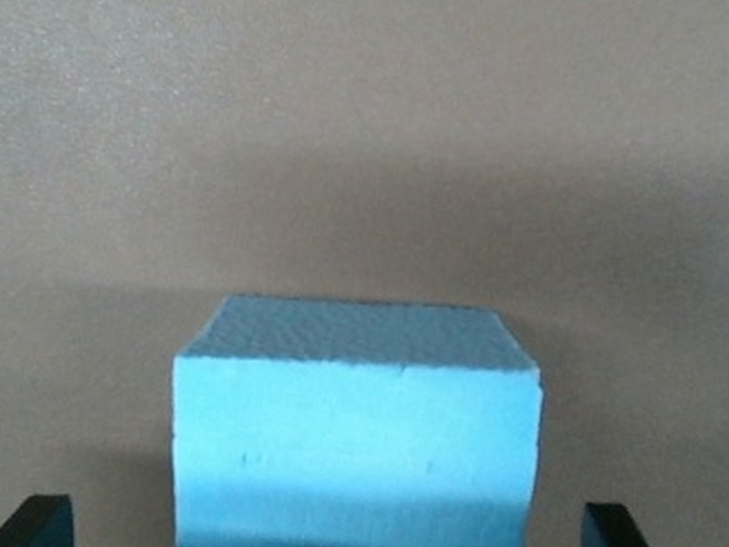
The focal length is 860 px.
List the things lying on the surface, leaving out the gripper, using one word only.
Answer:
Block
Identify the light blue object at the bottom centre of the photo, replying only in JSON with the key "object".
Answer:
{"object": "block"}
Which is closer: the blue block at <350, 541>, the point at <298, 310>?
Answer:
the blue block at <350, 541>
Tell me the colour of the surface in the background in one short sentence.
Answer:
The surface is greyish brown.
